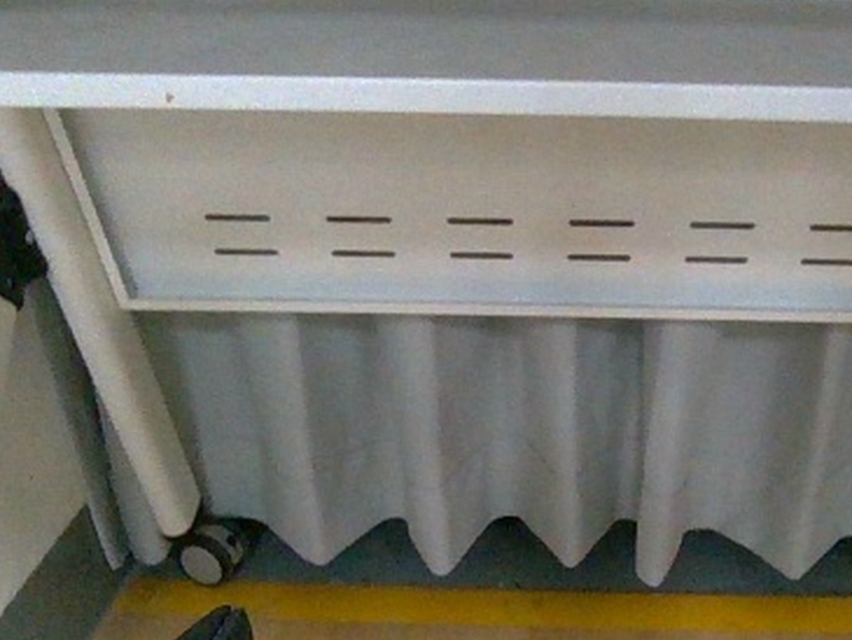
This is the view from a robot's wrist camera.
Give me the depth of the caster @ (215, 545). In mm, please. 888 millimetres
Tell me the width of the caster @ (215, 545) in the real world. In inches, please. 2.8 inches
